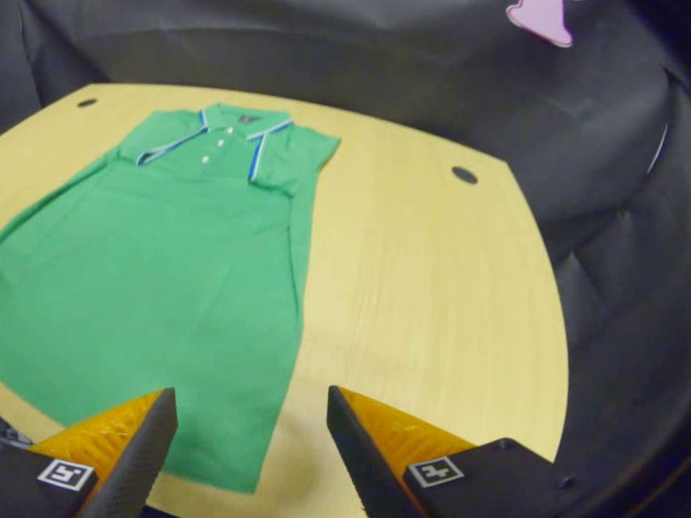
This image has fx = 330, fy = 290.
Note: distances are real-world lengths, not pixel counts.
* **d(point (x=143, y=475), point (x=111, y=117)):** 703mm
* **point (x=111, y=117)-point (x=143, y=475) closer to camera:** point (x=143, y=475)
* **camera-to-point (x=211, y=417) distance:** 201mm
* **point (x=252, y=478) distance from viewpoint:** 178mm
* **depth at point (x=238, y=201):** 373mm
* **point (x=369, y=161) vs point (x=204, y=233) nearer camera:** point (x=204, y=233)
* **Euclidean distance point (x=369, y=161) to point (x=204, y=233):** 310mm
